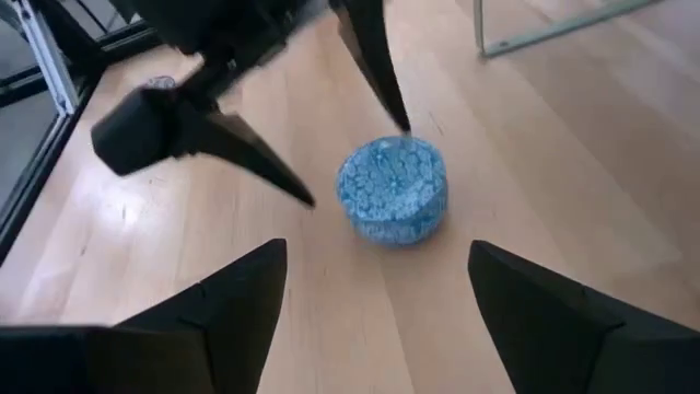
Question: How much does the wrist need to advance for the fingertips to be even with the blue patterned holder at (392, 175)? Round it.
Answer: 9 cm

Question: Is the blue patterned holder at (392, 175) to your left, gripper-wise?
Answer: no

